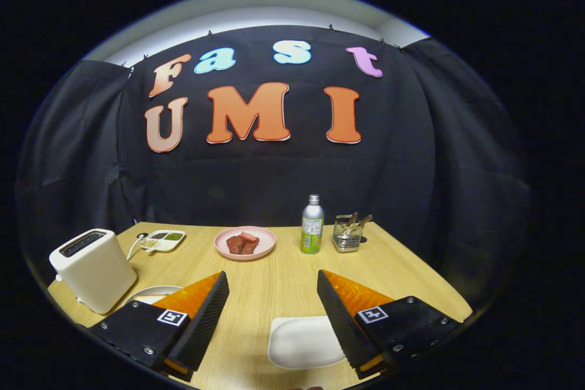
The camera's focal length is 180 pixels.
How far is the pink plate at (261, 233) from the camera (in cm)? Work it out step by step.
True size ≈ 20.3 cm
Edges: (214, 243), (275, 243)
Apparent size = 275 − 214 = 61 px
Depth = focal length × true size ÷ apparent size = 180 × 20.3 ÷ 61 = 59.9 cm
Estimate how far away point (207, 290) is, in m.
0.105
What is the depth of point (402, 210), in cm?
70.9
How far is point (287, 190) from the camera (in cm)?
76.5
